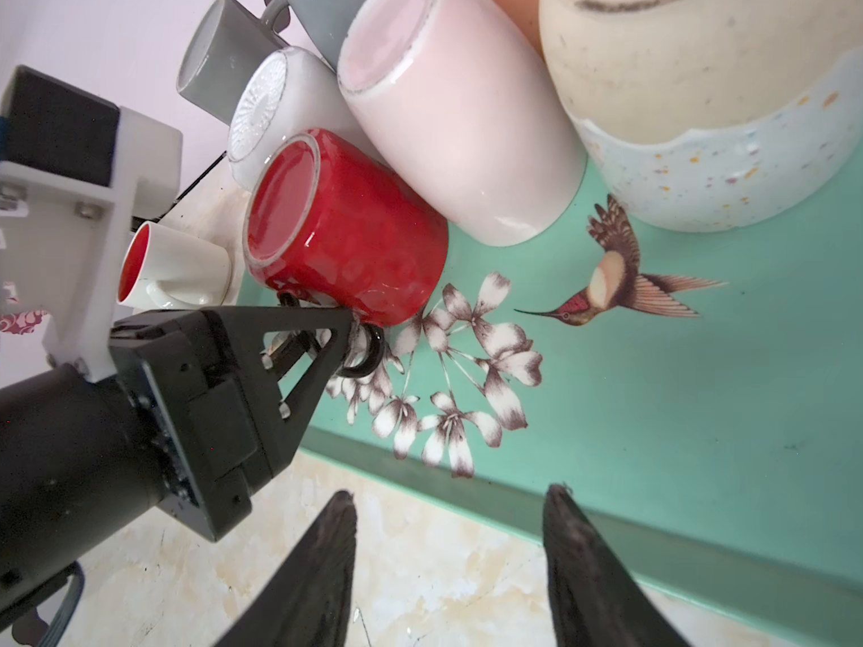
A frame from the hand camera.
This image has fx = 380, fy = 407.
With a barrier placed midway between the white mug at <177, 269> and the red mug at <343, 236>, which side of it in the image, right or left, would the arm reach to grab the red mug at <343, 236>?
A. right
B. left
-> A
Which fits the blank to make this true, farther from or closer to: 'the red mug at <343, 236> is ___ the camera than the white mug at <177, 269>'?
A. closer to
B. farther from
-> A
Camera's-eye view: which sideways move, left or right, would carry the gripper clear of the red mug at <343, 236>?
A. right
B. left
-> A
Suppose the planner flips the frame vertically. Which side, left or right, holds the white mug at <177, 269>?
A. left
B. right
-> A
